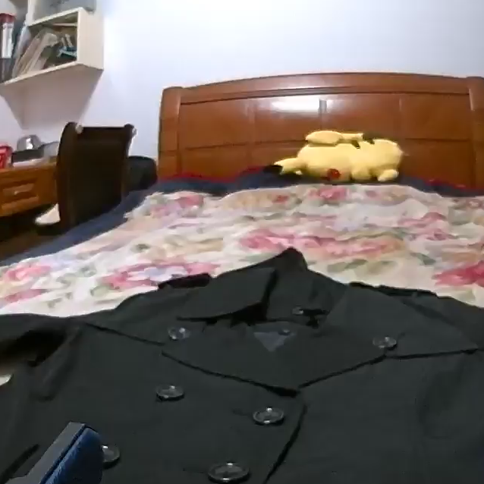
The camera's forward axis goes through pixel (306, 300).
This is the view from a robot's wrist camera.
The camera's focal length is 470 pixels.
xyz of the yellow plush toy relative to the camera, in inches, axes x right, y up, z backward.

(5.7, 20.0, -64.4)

